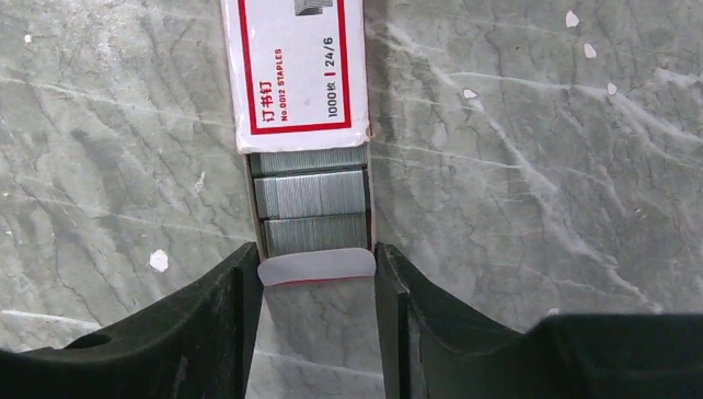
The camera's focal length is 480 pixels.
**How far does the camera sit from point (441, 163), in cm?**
~14.7 cm

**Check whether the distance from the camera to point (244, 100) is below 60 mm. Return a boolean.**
false

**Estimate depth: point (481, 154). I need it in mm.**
~147 mm

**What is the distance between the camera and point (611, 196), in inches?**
~6.0 in

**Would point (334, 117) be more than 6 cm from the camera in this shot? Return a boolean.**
true

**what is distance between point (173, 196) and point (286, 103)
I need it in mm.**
~50 mm

